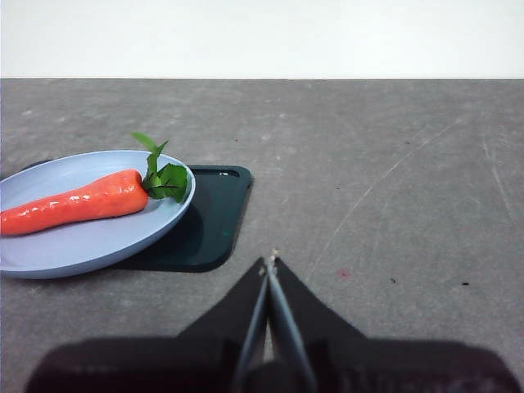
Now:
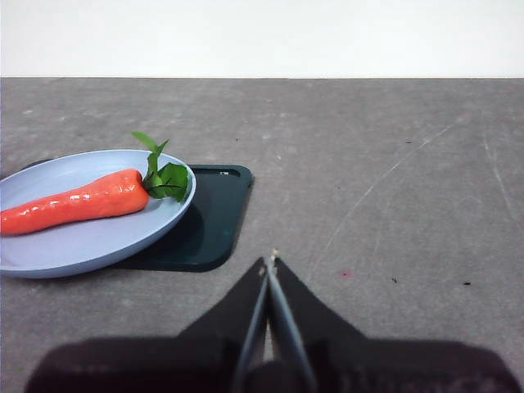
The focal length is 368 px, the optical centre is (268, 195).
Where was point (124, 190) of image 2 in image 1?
[123, 191]
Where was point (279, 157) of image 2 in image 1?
[278, 158]
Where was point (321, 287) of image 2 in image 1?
[320, 288]
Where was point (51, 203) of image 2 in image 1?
[51, 204]
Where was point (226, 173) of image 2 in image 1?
[225, 173]
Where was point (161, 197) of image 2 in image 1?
[161, 198]
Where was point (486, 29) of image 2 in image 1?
[485, 30]
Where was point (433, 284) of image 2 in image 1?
[432, 284]
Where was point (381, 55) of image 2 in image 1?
[380, 56]
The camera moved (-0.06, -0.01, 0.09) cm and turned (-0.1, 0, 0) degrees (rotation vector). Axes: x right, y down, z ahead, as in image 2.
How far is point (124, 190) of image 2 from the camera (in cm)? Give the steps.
Same point in image 1: (123, 191)
Lens distortion: small
Corrected for the turn = (123, 191) rotated by (0.1, 0, 0) degrees = (123, 190)
Parallax in x = 123 - 124 = -1 px, too small to triangulate
Estimated depth: about 33.1 cm
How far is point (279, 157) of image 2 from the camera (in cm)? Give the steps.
Same point in image 1: (278, 158)
Lens distortion: small
Corrected for the turn = (278, 158) rotated by (0.1, 0, 0) degrees = (278, 157)
Parallax in x = 278 - 279 = -1 px, too small to triangulate
Estimated depth: about 45.8 cm
